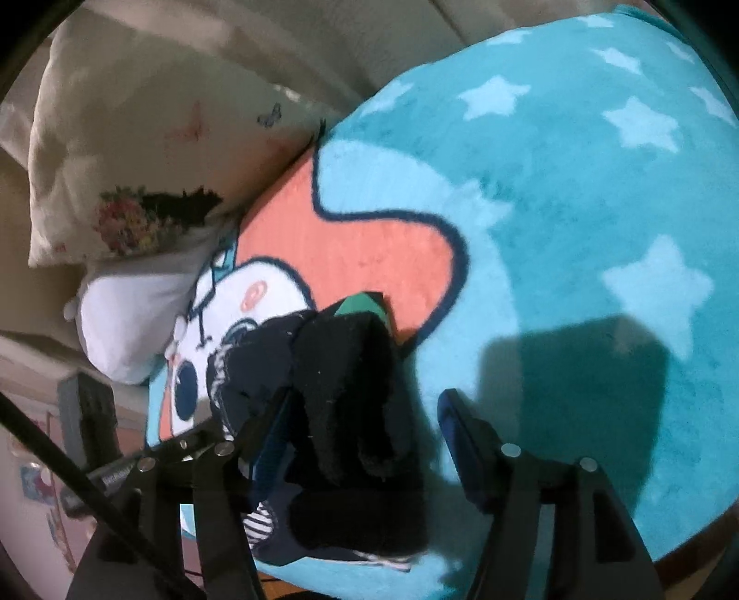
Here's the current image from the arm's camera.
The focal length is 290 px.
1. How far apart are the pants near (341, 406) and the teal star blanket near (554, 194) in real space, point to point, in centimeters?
14.1 cm
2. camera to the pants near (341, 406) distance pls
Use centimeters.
10.8 cm
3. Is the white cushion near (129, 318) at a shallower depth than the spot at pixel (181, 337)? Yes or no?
yes
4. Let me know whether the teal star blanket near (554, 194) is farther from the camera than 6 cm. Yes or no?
yes
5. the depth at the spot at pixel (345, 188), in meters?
0.202 m
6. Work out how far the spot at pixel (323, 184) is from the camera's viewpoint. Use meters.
0.218 m
